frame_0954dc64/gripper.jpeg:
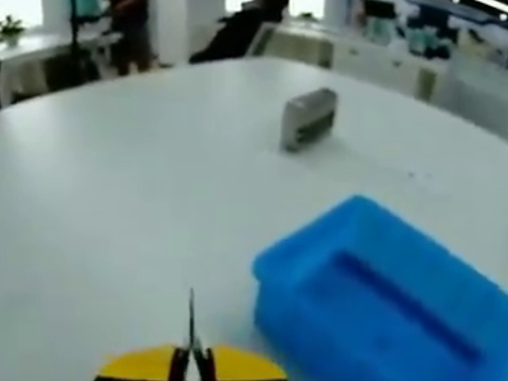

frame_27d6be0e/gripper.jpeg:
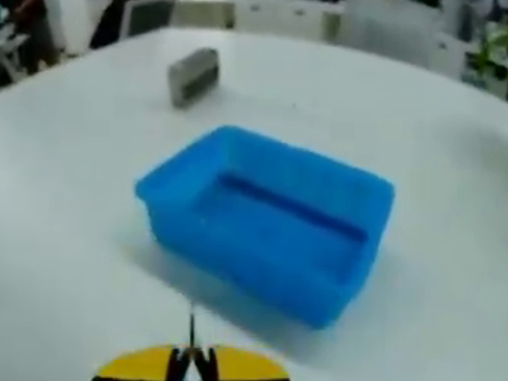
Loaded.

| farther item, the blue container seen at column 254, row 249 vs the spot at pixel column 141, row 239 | the spot at pixel column 141, row 239 |
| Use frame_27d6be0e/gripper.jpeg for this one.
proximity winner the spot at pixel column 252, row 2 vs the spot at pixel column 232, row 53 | the spot at pixel column 232, row 53 |
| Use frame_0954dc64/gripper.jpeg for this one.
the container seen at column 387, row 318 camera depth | 20.7 cm |
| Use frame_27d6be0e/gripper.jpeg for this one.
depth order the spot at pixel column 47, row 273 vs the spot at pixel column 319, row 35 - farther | the spot at pixel column 319, row 35 |
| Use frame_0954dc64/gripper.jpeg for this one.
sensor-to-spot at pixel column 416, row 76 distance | 204.9 cm |
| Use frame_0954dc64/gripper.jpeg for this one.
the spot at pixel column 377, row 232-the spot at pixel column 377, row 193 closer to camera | the spot at pixel column 377, row 232 |
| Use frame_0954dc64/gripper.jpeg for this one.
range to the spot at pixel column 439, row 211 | 34.2 cm |
